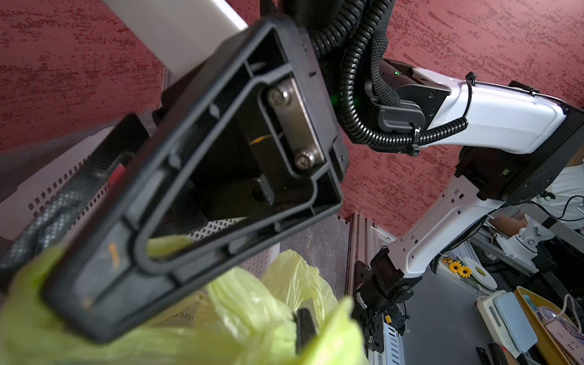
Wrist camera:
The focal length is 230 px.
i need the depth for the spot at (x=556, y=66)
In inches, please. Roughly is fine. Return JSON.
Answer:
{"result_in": 20}
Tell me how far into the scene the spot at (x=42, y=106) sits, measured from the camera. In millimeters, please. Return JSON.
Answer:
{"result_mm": 473}
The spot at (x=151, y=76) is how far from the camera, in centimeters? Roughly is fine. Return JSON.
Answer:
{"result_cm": 70}
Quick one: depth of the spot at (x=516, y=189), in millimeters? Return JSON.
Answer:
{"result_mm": 291}
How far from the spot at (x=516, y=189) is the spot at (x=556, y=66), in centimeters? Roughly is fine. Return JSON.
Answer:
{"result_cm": 46}
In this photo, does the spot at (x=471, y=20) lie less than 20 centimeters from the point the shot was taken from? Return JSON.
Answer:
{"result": false}
